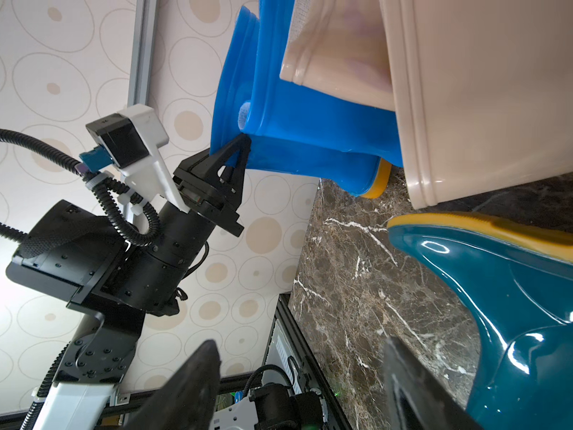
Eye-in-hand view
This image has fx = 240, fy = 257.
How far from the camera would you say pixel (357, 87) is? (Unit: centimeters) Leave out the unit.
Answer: 17.7
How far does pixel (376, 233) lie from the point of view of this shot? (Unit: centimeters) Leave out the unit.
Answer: 42.0
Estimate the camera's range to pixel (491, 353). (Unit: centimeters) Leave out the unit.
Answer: 20.5
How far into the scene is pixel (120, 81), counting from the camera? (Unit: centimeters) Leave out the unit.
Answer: 48.1
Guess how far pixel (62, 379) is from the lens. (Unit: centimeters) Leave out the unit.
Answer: 24.2
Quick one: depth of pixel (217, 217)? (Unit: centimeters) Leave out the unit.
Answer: 24.8
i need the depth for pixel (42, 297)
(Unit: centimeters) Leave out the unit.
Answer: 55.4
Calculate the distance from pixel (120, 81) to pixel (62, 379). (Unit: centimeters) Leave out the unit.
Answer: 46.6
